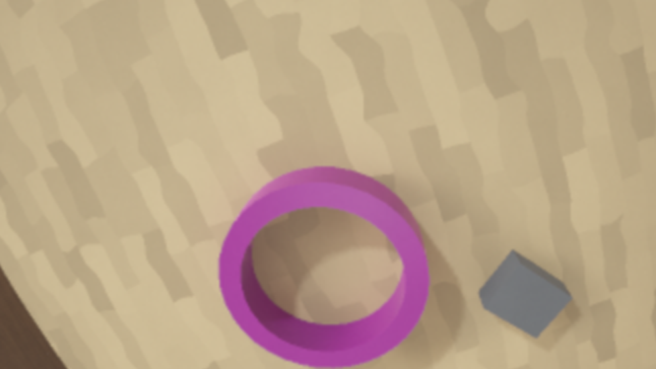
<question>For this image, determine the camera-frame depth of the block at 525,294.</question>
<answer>0.227 metres</answer>
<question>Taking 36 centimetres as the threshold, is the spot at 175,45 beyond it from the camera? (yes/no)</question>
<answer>no</answer>
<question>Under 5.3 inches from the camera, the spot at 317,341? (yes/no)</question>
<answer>no</answer>
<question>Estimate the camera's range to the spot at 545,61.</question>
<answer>0.207 metres</answer>
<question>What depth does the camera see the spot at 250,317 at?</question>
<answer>0.235 metres</answer>
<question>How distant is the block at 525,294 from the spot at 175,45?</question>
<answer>0.202 metres</answer>
